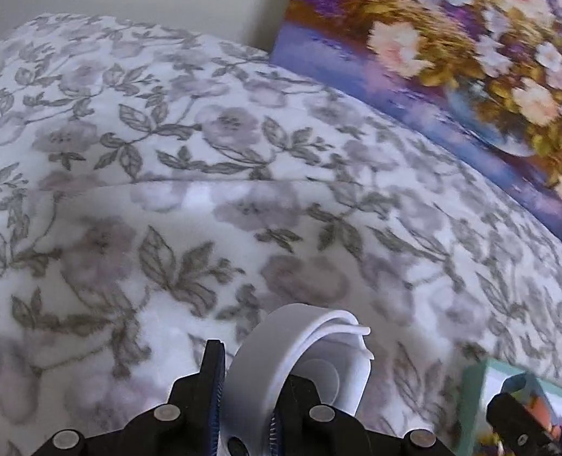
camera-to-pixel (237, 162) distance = 29.8 centimetres
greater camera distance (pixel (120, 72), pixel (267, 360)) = Pixel (120, 72)
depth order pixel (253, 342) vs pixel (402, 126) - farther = Pixel (402, 126)
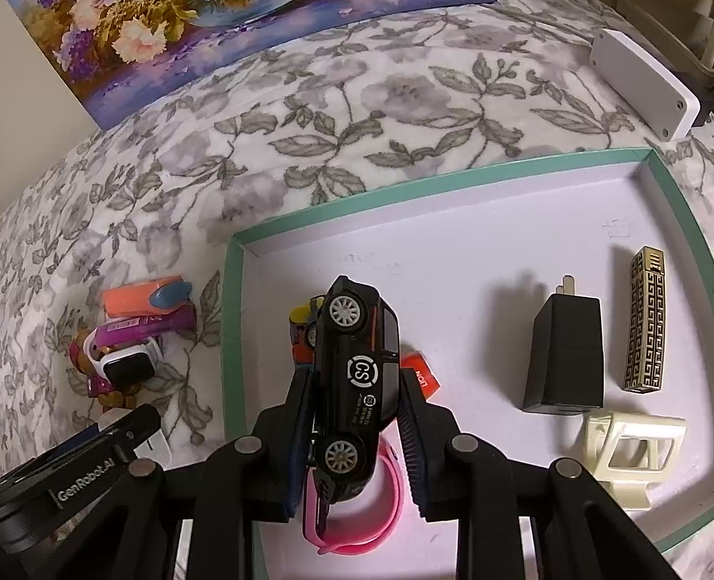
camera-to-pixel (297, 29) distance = 32.5 centimetres
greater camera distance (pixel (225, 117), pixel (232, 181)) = Pixel (225, 117)
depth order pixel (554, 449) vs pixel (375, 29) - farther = Pixel (375, 29)
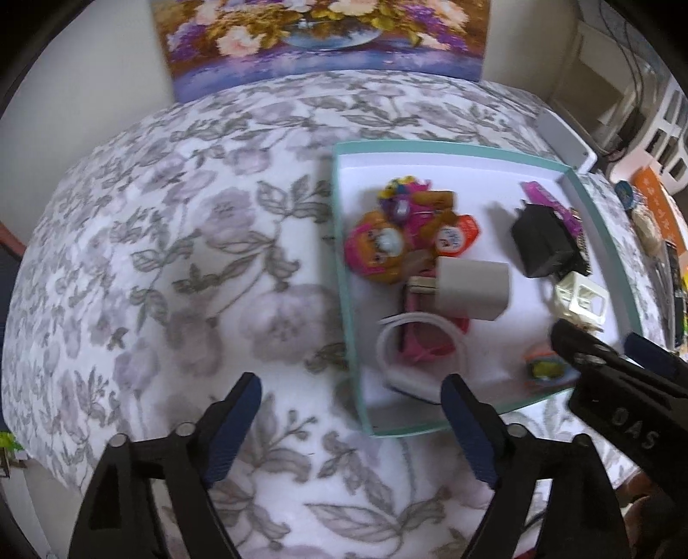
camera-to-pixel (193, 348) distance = 17.5 centimetres
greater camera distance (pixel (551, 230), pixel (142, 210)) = Pixel (142, 210)
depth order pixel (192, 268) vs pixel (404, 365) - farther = Pixel (192, 268)
